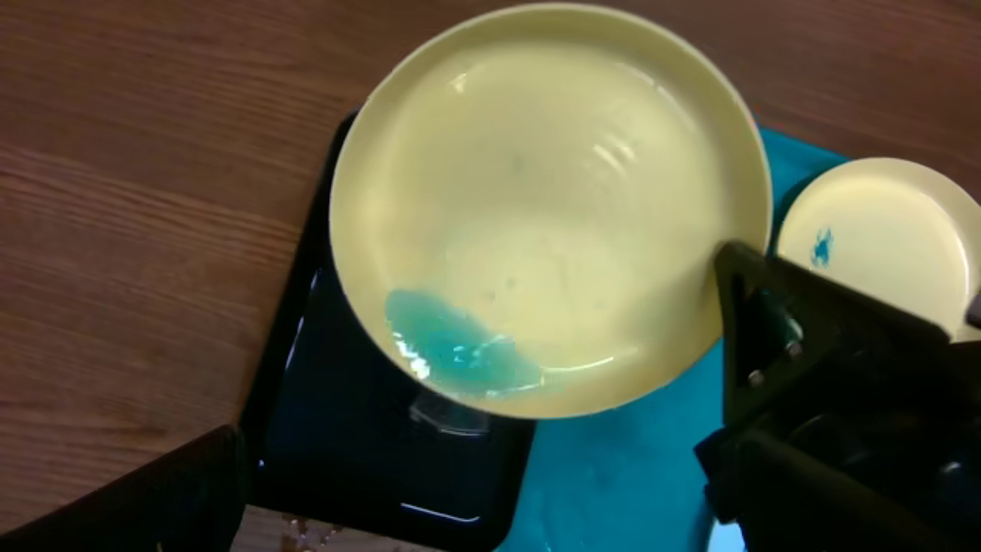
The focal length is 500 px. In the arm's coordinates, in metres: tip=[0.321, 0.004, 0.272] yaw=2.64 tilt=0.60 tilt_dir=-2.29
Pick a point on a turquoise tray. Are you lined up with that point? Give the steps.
Turquoise tray: pixel (610, 499)
Where the gripper would land if lowered vertically: (444, 386)
Error right in the picture: about 0.134 m
Error up in the picture: about -0.094 m
Picture right, in the arm's axes = (cos(yaw), sin(yaw)) = (cos(2.64), sin(2.64)) = (-0.877, 0.481)
Picture up, in the arm's axes = (-sin(yaw), cos(yaw)) = (-0.481, -0.877)
Move = error right * picture right + error up * picture up = 0.134 * (-0.877, 0.481) + (-0.094) * (-0.481, -0.877) = (-0.072, 0.147) m
Goal = tip + move = (0.321, 0.004) + (-0.072, 0.147) = (0.249, 0.151) m
Distance to move = sqrt((-0.072)^2 + 0.147^2) = 0.164 m
Lined up (within 0.02 m)? 0.164 >= 0.02, so no
